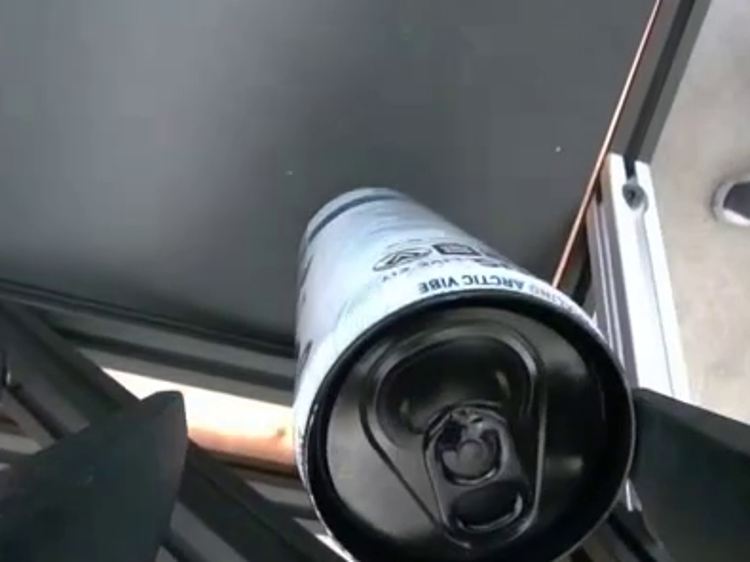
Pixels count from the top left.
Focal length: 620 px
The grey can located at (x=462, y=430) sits 13 millimetres from the gripper's fingertips.
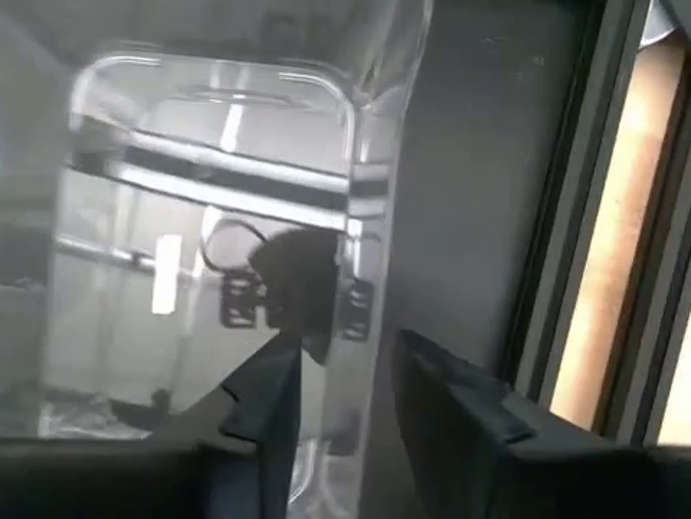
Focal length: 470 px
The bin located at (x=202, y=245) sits 145 millimetres from the gripper's fingertips.
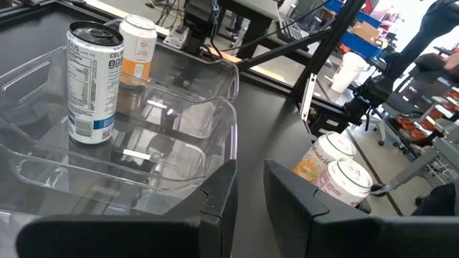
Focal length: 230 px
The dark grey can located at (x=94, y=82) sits 238 millimetres from the gripper's fingertips.
